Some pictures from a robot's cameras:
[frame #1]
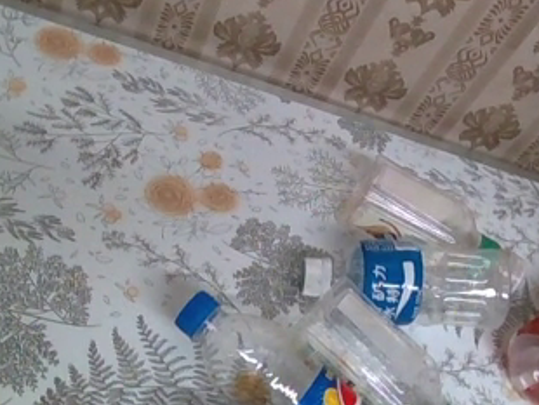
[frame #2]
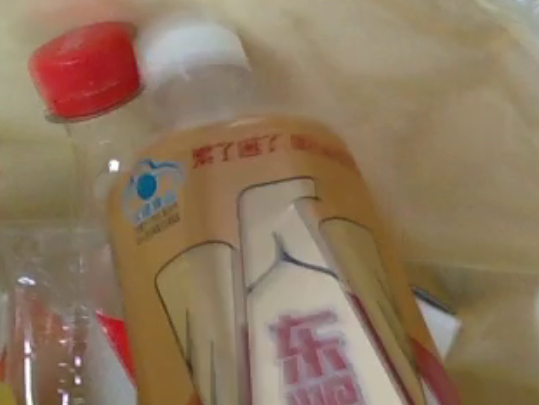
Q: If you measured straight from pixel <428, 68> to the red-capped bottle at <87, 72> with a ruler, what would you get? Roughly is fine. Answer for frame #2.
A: 9 cm.
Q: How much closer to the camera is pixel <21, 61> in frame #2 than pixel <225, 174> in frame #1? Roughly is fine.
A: 39 cm.
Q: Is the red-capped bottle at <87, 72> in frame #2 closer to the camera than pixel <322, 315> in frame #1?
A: Yes.
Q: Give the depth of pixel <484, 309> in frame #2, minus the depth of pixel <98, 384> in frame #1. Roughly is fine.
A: -26 cm.
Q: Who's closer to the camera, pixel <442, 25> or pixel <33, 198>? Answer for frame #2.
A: Pixel <442, 25>.
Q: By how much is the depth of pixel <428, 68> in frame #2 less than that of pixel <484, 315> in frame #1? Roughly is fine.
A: 37 cm.
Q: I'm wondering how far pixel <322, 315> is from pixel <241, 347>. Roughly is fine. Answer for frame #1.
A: 6 cm.
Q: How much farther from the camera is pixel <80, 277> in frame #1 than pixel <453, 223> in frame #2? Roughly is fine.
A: 31 cm.
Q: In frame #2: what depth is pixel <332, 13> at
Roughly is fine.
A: 16 cm.
